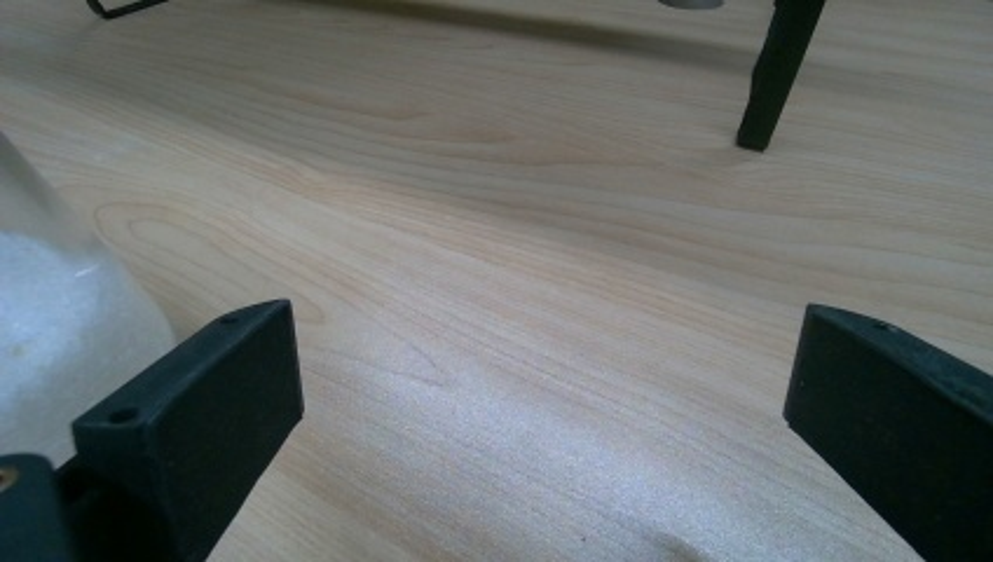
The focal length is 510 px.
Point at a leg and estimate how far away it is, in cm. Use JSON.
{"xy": [783, 64], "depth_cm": 21.6}
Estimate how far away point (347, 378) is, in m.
0.158
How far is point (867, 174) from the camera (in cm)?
23.3
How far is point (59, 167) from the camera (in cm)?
25.6
